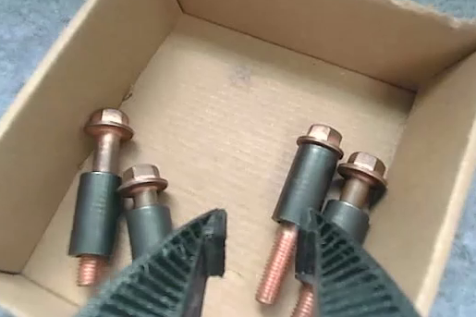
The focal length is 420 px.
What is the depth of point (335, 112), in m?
0.196
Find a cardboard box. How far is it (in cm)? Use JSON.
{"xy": [226, 49], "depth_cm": 21.3}
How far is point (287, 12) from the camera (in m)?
0.183
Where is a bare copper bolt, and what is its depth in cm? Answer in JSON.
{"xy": [142, 183], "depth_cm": 17.2}
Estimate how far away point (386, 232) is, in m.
0.152
